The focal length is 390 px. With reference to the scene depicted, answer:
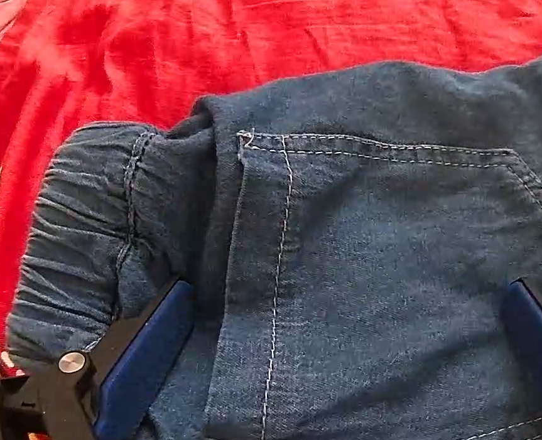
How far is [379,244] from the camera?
10.9 centimetres

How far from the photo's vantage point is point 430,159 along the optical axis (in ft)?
0.376

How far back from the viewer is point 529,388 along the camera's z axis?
0.275ft

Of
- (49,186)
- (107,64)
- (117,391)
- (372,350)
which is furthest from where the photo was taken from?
(107,64)

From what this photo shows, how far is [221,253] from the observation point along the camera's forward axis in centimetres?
11.2

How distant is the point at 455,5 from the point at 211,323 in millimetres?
183

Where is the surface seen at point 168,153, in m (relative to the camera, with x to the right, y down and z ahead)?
(-0.033, -0.020, 0.118)

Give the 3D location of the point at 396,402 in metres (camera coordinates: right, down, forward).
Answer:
(0.031, 0.049, 0.090)

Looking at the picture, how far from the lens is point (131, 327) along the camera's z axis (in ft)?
0.302

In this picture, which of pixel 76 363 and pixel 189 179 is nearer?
pixel 76 363

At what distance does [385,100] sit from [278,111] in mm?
37

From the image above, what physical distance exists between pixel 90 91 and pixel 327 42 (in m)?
0.123

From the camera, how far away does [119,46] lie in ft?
0.619

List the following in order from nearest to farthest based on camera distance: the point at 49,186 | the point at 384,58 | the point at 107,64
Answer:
the point at 49,186 < the point at 384,58 < the point at 107,64

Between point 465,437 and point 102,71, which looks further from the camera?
point 102,71

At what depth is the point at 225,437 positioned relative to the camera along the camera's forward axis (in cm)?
9.2

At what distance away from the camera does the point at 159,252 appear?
0.118 meters

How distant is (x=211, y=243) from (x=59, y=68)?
159 mm

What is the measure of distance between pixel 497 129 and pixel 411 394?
93mm

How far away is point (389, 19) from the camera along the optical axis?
162mm

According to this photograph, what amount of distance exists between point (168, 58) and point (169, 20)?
33 mm

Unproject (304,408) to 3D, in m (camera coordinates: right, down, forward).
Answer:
(0.007, 0.049, 0.091)

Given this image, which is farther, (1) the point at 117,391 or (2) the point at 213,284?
(2) the point at 213,284
